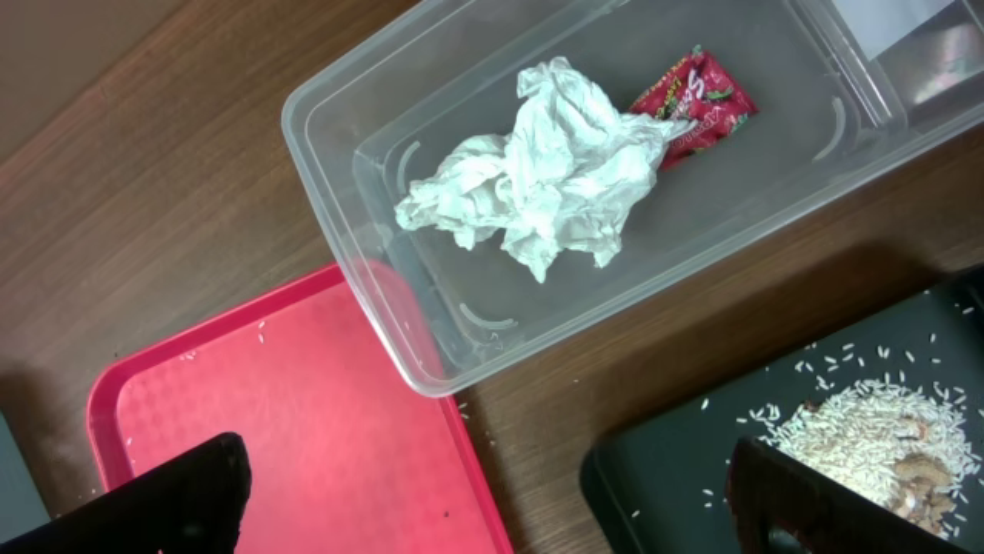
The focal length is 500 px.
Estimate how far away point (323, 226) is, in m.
0.264
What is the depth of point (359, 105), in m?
0.305
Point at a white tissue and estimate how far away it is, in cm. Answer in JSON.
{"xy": [548, 182], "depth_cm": 30.4}
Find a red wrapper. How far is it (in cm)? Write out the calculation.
Location: (698, 94)
Endpoints: (662, 79), (714, 142)
Size in the image = sqrt((714 - 662)^2 + (142 - 79)^2) = 82 px
Actual size: about 5.1 cm
Distance from the camera = focal length * actual size / size in the image = 500 * 5.1 / 82 = 31.1 cm
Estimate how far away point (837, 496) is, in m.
0.069
